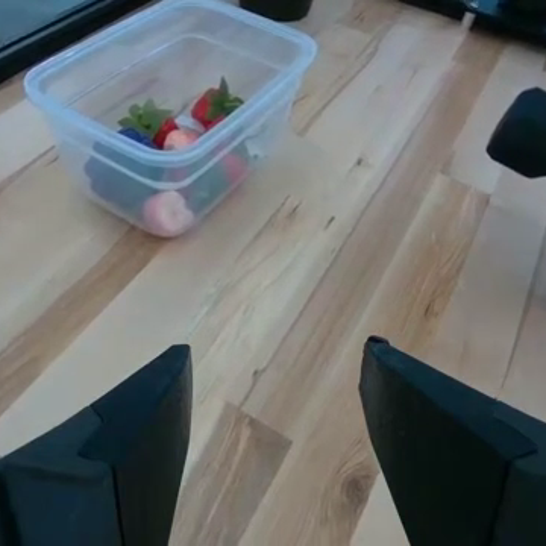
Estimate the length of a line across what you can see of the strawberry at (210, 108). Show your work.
Physical size ≈ 3.3 cm
Opposite edges: (197, 119), (230, 92)
Size in pixels = √((230 − 197)² + (119 − 92)²) = 43 px
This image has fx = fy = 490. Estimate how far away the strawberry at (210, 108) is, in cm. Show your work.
Distance from the camera = focal length × physical size ÷ size in pixels = 490 × 3.3 ÷ 43 = 37.6 cm
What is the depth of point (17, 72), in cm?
42.8
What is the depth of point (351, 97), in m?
0.450
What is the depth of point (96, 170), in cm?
29.0
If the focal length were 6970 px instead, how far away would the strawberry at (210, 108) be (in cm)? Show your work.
Distance from the camera = focal length × physical size ÷ size in pixels = 6970 × 3.3 ÷ 43 = 534.9 cm
